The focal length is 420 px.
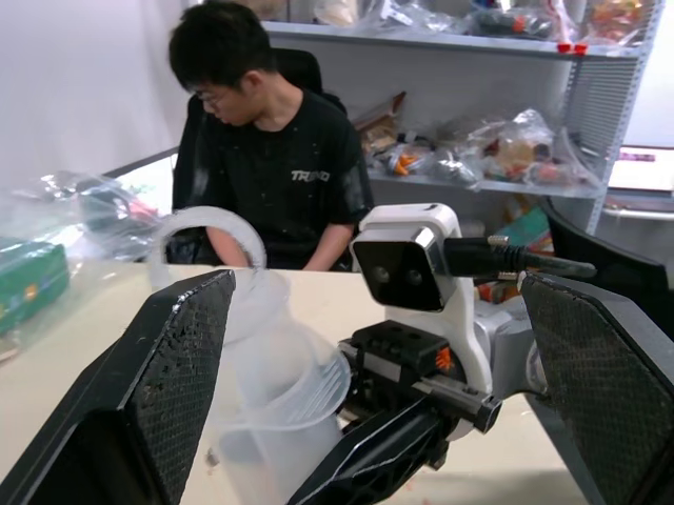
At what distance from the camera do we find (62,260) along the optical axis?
52.3 cm

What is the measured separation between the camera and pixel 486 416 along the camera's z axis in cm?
15.6

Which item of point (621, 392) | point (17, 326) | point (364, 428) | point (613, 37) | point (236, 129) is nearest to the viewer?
point (621, 392)

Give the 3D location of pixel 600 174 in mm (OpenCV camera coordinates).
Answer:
(878, -270, 1359)

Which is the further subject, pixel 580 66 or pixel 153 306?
pixel 580 66

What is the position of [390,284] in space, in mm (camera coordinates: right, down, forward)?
(26, 14, 200)

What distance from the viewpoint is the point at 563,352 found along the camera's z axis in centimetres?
8.4

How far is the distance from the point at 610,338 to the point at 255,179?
994mm

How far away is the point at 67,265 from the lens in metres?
0.536

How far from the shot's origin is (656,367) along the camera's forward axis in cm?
6.0

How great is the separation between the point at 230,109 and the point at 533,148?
1031 mm

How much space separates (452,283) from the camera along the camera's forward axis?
0.188 meters

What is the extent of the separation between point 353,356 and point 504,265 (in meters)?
0.077

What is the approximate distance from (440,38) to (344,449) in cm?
133.9

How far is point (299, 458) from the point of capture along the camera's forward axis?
137mm

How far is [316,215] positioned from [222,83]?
384 mm

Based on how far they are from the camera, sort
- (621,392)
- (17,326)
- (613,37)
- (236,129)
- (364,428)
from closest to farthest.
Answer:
(621,392), (364,428), (17,326), (236,129), (613,37)

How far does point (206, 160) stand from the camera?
3.378ft

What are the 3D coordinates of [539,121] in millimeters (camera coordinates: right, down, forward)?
(710, -468, 1432)

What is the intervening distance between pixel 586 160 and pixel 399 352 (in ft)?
5.051

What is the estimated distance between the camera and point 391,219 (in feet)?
0.628

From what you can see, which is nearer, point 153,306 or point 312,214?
point 153,306

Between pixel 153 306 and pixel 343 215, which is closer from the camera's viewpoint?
pixel 153 306
